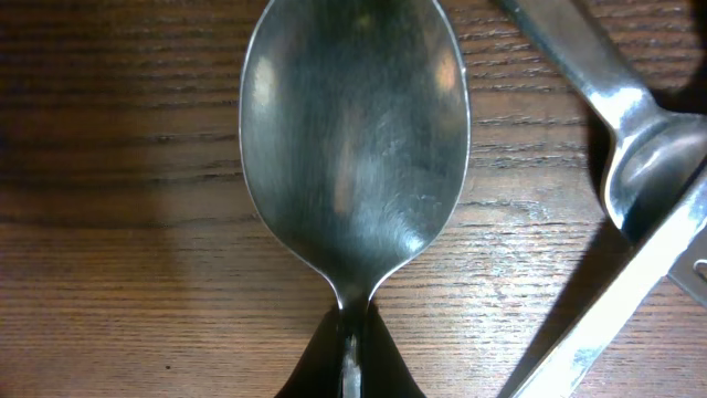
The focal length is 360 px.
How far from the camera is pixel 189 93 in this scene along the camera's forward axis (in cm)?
7.3

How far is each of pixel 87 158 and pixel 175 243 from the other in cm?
2.7

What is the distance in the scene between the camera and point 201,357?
0.10 metres

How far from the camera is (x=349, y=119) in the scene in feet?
0.23

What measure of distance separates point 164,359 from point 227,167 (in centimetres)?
6.6

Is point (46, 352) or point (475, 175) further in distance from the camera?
point (46, 352)

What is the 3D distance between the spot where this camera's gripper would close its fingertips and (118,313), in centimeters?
6.4

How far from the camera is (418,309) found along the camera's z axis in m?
0.09

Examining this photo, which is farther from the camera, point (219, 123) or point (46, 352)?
point (46, 352)

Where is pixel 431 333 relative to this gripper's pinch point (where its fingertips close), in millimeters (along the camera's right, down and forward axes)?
(22, 1, 1)

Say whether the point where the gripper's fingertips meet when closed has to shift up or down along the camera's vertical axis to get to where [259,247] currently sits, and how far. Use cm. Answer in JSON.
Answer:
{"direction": "up", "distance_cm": 2.3}

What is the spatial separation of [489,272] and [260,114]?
2.53 inches

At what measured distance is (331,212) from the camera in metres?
0.08

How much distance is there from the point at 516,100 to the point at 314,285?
62 millimetres

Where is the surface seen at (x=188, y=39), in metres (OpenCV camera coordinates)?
(-0.031, -0.030, 0.068)

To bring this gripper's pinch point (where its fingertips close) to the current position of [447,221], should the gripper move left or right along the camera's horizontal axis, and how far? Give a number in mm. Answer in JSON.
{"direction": "right", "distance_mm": 22}

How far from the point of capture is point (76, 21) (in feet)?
0.22

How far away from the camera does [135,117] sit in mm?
75

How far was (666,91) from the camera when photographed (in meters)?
0.07

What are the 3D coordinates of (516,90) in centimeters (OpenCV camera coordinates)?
(3.2, -2.1, 7.0)

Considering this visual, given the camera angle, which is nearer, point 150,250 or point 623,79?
point 623,79

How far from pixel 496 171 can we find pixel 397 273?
0.03 meters

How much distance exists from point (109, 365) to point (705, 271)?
16.0cm

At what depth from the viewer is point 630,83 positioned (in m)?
0.07

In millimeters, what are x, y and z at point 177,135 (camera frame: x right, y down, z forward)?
(-37, -13, 76)
